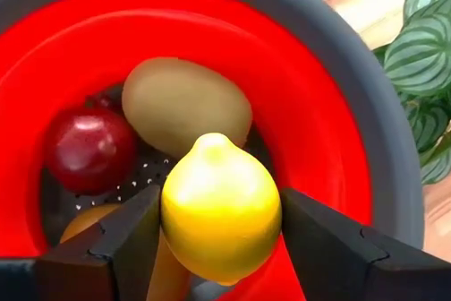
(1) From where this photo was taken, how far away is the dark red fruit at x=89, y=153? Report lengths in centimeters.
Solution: approximately 13.7cm
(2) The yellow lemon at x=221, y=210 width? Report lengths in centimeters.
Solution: approximately 4.1cm
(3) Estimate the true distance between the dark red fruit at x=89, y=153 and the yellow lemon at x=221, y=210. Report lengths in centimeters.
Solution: approximately 8.0cm
